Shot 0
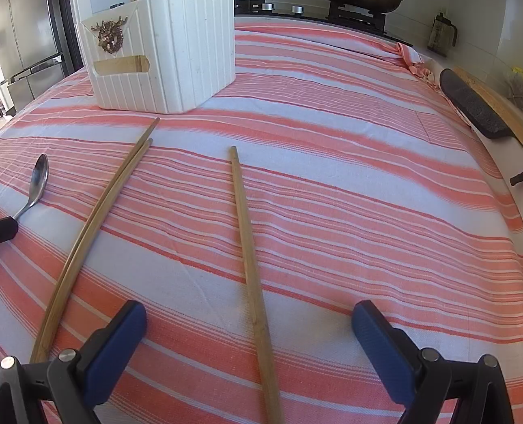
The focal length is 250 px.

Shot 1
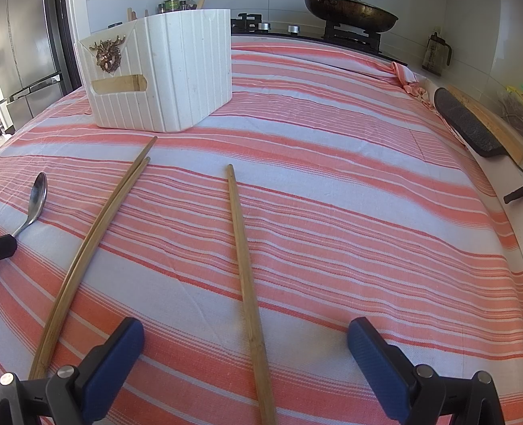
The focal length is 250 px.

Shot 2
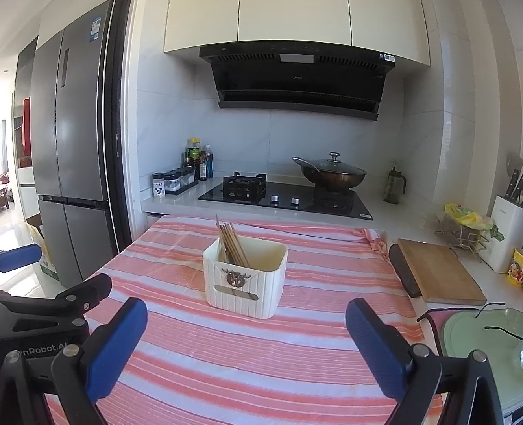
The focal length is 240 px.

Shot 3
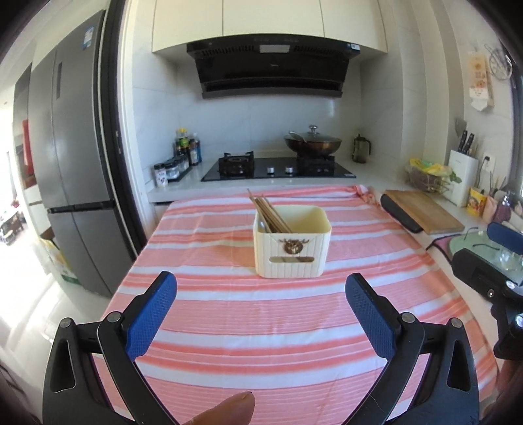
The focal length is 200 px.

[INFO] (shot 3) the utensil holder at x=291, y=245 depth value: 39.2 centimetres
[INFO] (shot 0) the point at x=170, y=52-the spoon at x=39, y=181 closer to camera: the spoon at x=39, y=181
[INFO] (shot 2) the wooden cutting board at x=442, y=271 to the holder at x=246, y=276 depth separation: 6.9 centimetres
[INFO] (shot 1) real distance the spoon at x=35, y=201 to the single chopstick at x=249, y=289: 19.4 centimetres
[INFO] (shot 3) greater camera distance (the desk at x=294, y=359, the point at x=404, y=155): the point at x=404, y=155
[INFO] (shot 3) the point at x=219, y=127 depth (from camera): 123.4 centimetres
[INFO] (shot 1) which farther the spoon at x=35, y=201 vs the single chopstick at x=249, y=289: the spoon
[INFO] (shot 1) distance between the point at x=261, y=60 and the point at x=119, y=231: 49.5 centimetres
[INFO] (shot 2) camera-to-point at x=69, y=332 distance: 8.1 centimetres
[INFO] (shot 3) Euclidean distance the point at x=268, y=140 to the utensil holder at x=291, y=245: 105.2 centimetres
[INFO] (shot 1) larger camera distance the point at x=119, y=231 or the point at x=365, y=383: the point at x=119, y=231
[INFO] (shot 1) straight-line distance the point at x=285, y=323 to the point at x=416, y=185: 16.8 centimetres
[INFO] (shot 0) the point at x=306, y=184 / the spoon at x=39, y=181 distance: 21.4 centimetres
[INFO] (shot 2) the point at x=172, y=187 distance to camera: 109.1 centimetres
